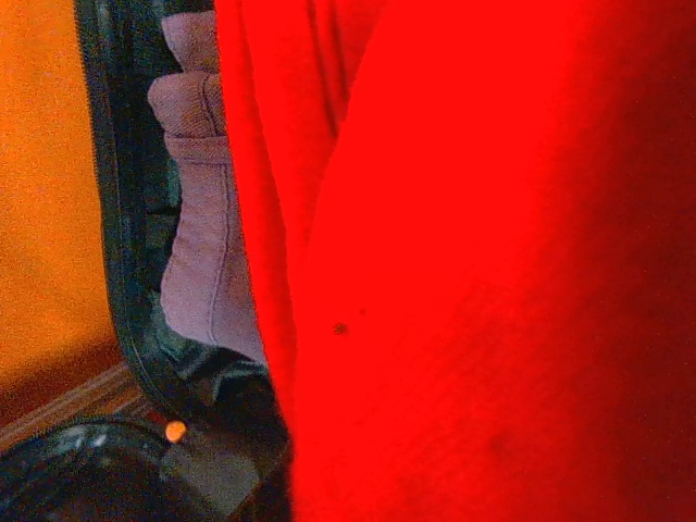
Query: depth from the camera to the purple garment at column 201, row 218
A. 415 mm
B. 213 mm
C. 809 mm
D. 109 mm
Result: B
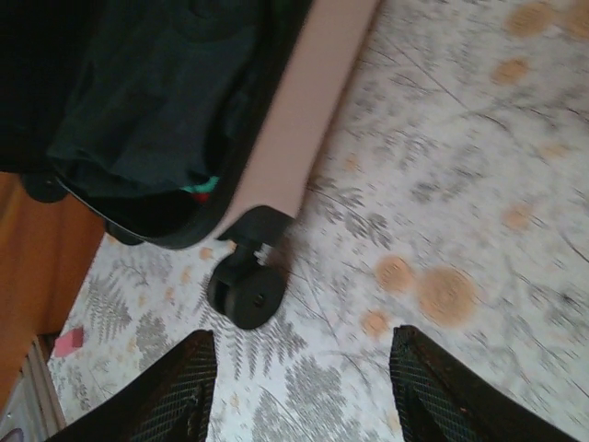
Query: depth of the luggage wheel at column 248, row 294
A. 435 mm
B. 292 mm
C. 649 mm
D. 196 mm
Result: B
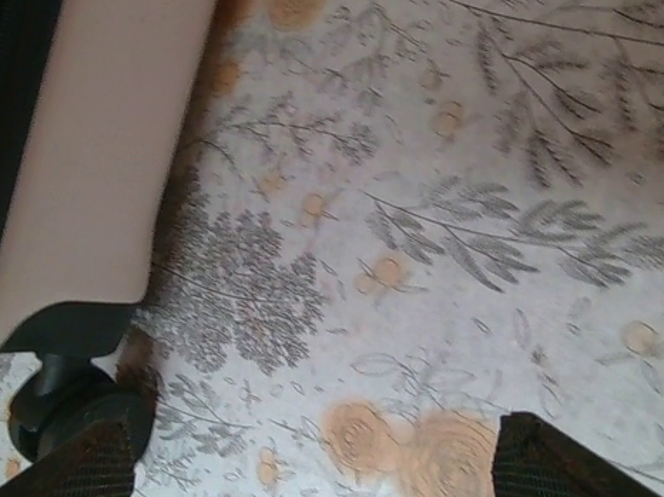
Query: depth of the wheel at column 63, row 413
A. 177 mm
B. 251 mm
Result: B
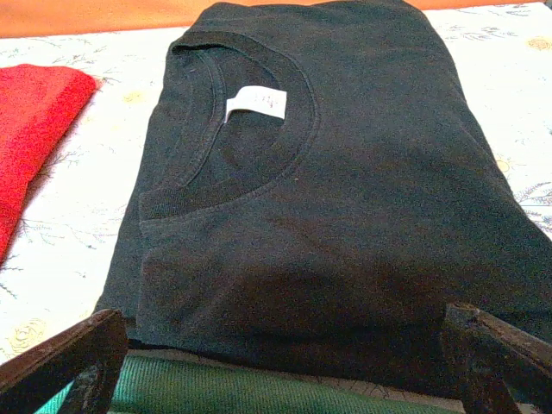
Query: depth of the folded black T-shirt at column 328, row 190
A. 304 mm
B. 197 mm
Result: B
